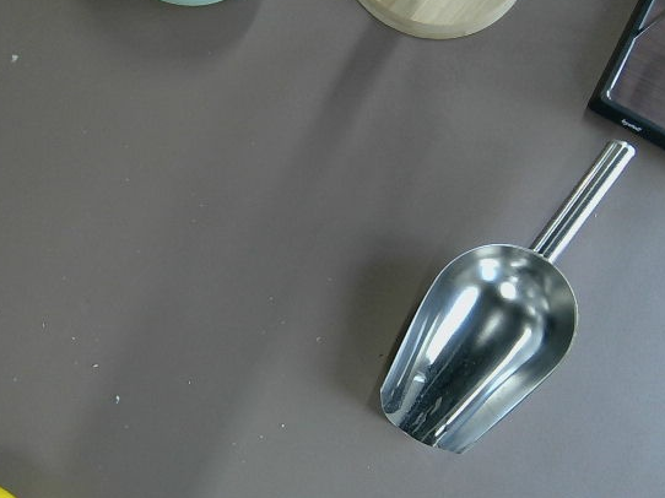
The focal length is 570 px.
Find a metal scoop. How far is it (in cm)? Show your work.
Location: (492, 329)
Edge pixels: (407, 432), (633, 150)
Size in pixels = sqrt((633 - 407)**2 + (432 - 150)**2) = 361 px
Real size ~ 23.8 cm
Distance from the camera = focal length * real size / size in pixels = 570 * 23.8 / 361 = 37.6 cm
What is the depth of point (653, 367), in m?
0.41
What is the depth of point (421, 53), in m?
0.43
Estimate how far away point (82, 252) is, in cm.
39.7
